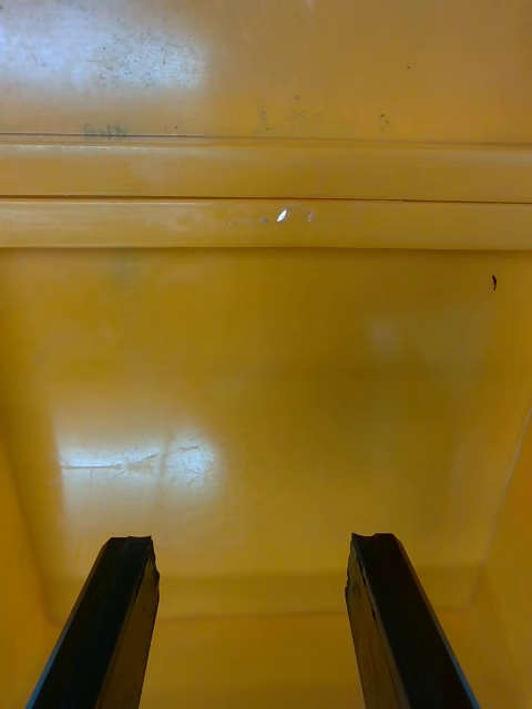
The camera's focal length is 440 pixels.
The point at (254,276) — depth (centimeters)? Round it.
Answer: 21
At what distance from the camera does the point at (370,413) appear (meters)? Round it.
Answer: 0.25
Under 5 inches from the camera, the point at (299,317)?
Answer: No
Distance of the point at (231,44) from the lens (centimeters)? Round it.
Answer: 17
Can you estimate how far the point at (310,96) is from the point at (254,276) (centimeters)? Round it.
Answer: 8
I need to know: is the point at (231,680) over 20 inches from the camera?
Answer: No
